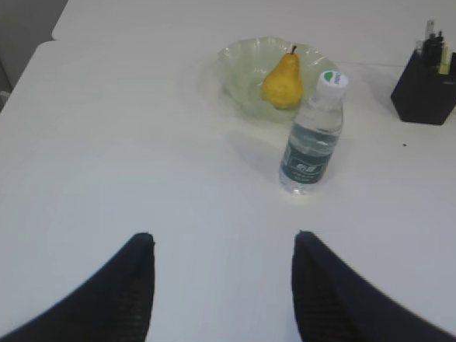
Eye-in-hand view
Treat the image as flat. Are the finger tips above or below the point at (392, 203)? Below.
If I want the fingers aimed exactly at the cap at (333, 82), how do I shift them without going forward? 11.9 cm right, 0.3 cm up.
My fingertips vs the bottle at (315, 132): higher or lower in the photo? Lower.
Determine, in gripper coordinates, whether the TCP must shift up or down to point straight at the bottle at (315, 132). Down.
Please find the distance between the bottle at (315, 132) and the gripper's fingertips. 34.5 cm.
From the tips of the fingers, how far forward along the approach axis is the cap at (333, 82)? 30.8 cm.
